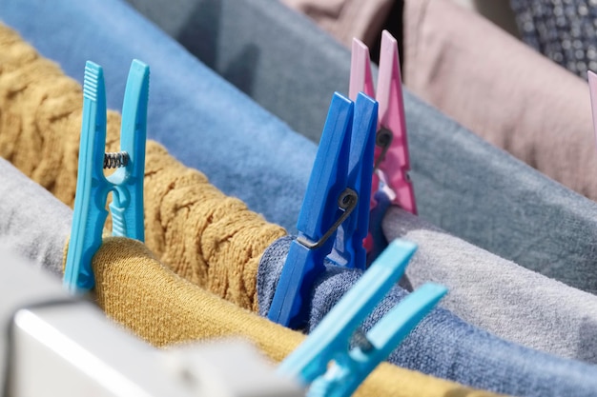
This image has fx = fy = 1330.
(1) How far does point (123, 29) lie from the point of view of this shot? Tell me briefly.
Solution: 57.8 centimetres, roughly.
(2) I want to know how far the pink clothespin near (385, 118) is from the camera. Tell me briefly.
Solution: About 48.2 centimetres.
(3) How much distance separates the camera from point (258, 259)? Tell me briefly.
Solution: About 41.8 centimetres.
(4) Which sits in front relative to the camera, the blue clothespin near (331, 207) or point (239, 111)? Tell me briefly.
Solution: The blue clothespin near (331, 207), by the look of it.
